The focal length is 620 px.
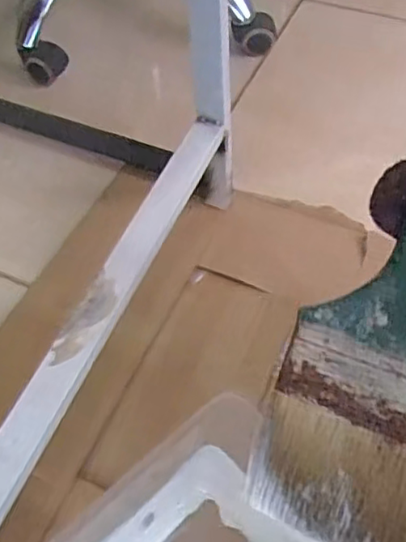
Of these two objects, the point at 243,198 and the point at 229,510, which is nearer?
the point at 229,510

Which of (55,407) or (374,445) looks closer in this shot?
(374,445)

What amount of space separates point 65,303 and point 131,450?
0.534 ft

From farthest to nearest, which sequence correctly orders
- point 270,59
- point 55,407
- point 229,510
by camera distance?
point 270,59, point 55,407, point 229,510

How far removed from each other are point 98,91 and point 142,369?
41.5cm

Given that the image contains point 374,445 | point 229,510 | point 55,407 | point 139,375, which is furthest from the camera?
point 139,375

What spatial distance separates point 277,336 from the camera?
609 mm

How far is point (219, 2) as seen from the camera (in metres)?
0.497

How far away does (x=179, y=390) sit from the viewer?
1.948 ft

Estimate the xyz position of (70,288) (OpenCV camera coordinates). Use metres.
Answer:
(-0.135, 0.016, 0.651)

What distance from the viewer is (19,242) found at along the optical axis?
2.347ft

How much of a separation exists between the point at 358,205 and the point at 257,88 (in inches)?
8.76

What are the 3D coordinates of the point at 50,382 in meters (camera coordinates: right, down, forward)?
(-0.107, 0.077, 0.460)

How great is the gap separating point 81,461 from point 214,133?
0.312 meters

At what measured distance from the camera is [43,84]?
0.839m

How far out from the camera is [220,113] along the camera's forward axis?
0.578 metres

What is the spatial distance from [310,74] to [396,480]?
0.625 metres

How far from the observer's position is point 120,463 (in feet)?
1.838

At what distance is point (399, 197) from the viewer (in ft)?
1.076

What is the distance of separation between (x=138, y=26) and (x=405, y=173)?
0.639 m

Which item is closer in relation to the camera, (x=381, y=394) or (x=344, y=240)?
(x=381, y=394)

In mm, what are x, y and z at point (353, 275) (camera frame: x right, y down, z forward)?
(151, 4, 632)

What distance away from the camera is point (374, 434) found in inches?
12.19
